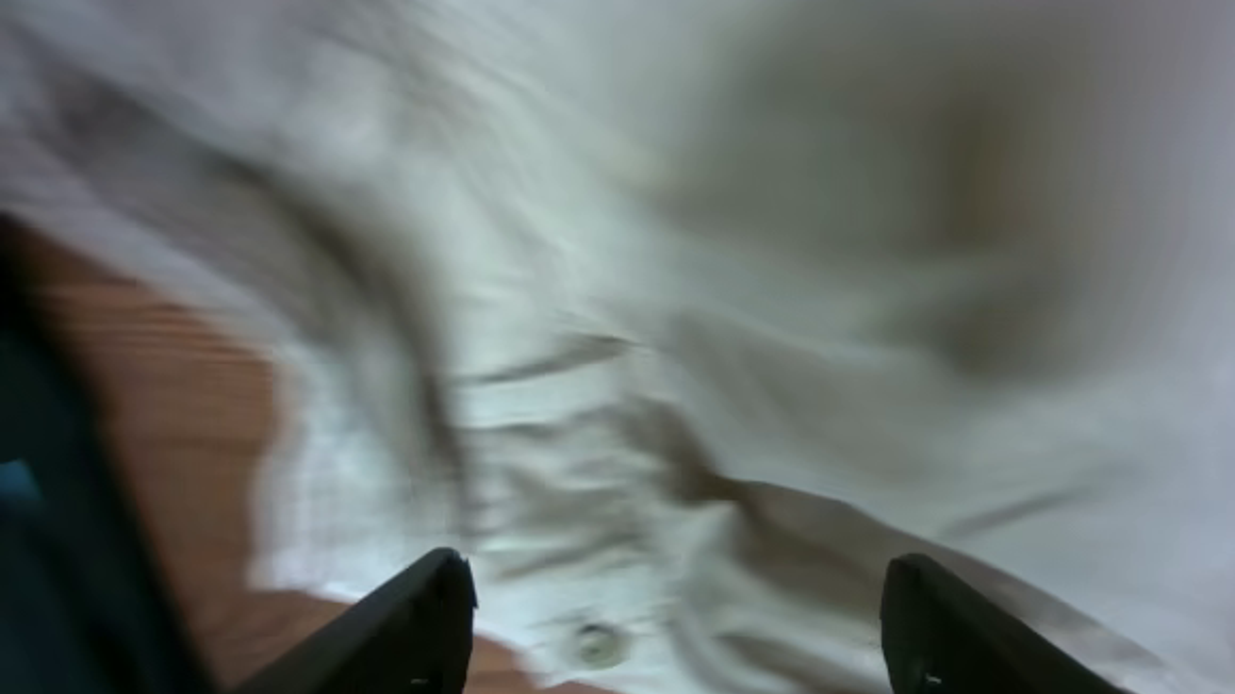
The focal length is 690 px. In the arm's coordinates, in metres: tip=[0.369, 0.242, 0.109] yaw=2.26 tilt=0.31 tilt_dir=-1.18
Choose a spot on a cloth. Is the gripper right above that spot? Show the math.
Cloth: at (769, 271)
Spot straight below the gripper: (795, 329)
Gap right in the picture: about -0.008 m
Gap up in the picture: about 0.017 m
Picture right, in the arm's axes = (cos(yaw), sin(yaw)) = (cos(2.26), sin(2.26)) = (-0.636, 0.772)
Picture up, in the arm's axes = (-sin(yaw), cos(yaw)) = (-0.772, -0.636)
Move = gap right * picture right + gap up * picture up = -0.008 * (-0.636, 0.772) + 0.017 * (-0.772, -0.636) = (-0.008, -0.017) m
New position = tip + move = (0.369, 0.242) + (-0.008, -0.017) = (0.361, 0.225) m
Length of the move = sqrt((-0.008)^2 + (-0.017)^2) = 0.019 m
Lined up (within 0.02 m)? 0.019 < 0.02, so yes
